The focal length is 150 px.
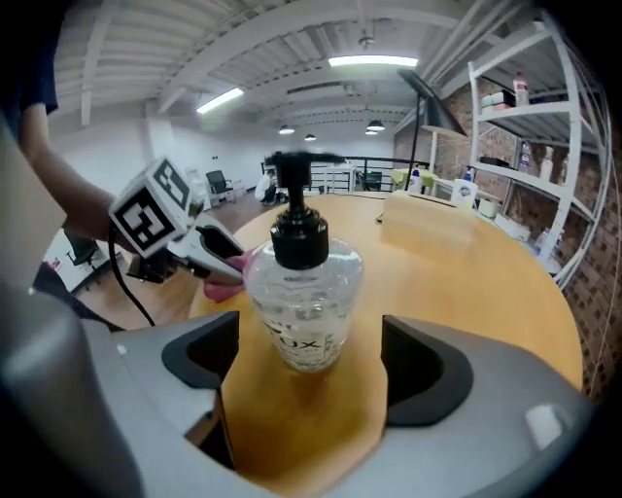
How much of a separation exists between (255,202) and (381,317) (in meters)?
3.69

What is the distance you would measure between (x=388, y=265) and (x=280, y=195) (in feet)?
10.52

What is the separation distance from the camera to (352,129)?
4093 mm

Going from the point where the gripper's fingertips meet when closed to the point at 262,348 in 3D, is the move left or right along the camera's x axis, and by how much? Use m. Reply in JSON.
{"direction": "left", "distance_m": 0.042}

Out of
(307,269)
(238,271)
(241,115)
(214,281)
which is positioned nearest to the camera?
(307,269)

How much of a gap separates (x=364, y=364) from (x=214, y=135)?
4941mm

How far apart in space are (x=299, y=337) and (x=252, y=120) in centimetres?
572.9

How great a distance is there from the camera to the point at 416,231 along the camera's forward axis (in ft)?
1.01

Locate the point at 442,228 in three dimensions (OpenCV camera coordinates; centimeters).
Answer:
(30.6, -3.7, 26.6)

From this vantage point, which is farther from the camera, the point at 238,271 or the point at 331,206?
the point at 331,206

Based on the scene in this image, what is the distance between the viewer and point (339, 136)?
4.29m

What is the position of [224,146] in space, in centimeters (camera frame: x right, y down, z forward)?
(-234.8, -275.8, 335.4)

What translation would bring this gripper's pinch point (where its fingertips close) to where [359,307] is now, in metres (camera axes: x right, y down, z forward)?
(0.072, 0.028, 0.067)

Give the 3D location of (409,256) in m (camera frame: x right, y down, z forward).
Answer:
(0.196, 0.023, 0.252)

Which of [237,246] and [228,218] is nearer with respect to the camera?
[237,246]

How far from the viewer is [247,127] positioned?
3.69 meters

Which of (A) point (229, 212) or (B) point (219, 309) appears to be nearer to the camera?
(B) point (219, 309)

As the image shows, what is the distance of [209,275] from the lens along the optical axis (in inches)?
6.23

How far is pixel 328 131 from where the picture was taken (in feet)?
14.00

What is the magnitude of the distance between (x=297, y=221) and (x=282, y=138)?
594.9 centimetres

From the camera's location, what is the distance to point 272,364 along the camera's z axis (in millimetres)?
120

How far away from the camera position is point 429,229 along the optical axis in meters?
0.29

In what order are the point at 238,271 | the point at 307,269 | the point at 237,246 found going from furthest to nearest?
the point at 237,246, the point at 238,271, the point at 307,269

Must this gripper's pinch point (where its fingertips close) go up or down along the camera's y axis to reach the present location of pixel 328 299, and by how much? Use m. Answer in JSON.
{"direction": "up", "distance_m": 0.021}

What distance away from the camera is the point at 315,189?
11.049 ft

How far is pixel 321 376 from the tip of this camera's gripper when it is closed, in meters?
0.07

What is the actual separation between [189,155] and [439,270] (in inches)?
179.08
